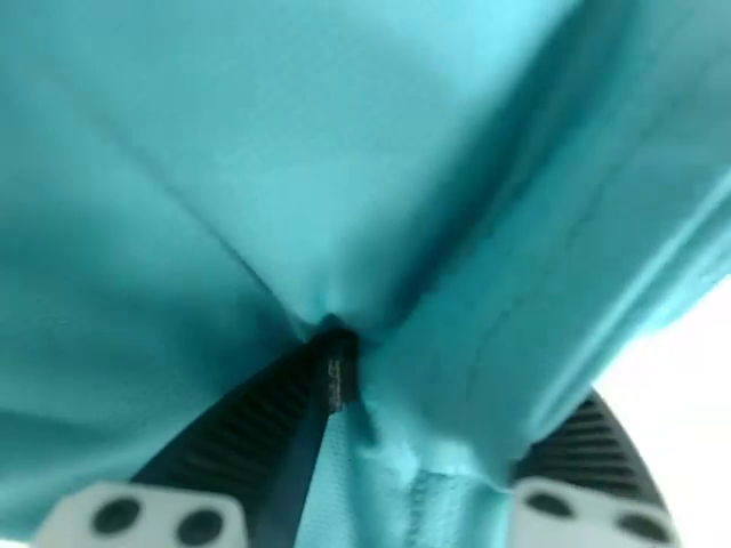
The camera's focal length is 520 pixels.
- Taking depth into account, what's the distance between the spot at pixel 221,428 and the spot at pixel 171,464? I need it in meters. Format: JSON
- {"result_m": 0.011}
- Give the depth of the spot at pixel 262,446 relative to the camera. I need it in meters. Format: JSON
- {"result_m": 0.092}
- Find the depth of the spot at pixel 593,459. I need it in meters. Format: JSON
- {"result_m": 0.088}
